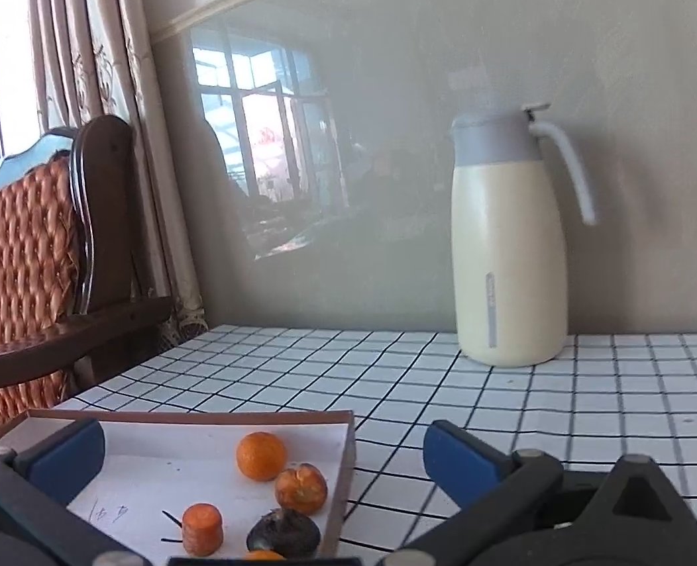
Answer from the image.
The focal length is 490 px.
Input: Estimate the distance between the camera and the tray @ <211, 418>. Use centimetres.
Output: 39.3
Input: How far apart, point to point, are the tray @ <211, 418> and the dark round fruit @ <284, 534> (centimetres)?
Output: 15.5
Input: Checking: how far is the dark round fruit @ <284, 534> from my camera right now (centimetres)?
Output: 26.5
Input: Tell me how far into the scene point <26, 467> sits, measured from the camera. Use centimetres.
Output: 7.7
